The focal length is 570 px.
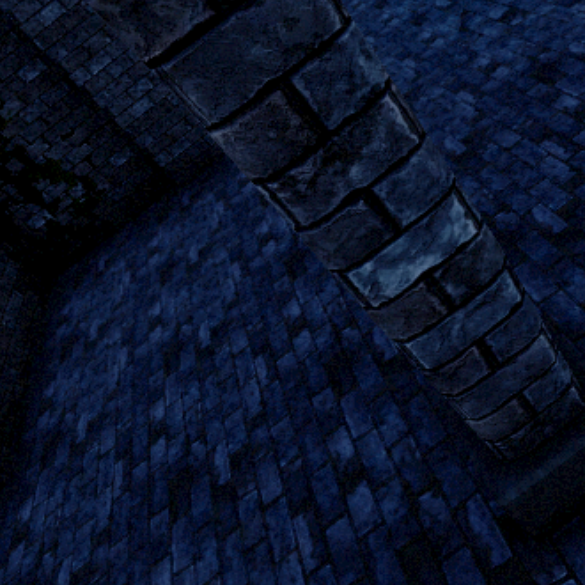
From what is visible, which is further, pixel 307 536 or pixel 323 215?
pixel 307 536

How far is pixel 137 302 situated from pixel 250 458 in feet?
10.5

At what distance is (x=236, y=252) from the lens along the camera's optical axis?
6318 mm

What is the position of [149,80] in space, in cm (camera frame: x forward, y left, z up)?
(743, 186, 283)

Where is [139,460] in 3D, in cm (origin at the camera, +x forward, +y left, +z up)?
(517, 123, -134)

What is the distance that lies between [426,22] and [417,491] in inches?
241

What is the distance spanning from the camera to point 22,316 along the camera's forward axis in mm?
8047

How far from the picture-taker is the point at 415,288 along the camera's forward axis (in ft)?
6.10

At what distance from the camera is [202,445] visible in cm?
478

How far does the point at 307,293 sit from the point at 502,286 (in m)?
3.22

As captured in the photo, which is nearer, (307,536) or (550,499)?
(550,499)

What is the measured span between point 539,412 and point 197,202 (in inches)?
240

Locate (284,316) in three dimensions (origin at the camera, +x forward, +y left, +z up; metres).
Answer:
(5.12, 0.04, -0.18)

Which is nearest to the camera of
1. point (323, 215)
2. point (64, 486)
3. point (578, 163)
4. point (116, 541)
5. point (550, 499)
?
point (323, 215)

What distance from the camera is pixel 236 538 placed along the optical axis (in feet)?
13.3

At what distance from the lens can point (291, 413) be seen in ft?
14.4

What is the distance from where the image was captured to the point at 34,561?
5216 millimetres

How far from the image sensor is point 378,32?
780 cm

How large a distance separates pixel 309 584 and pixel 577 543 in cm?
153

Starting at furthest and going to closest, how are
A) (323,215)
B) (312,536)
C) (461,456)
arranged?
(312,536)
(461,456)
(323,215)

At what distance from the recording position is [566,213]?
383cm

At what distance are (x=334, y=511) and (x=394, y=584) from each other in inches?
23.4
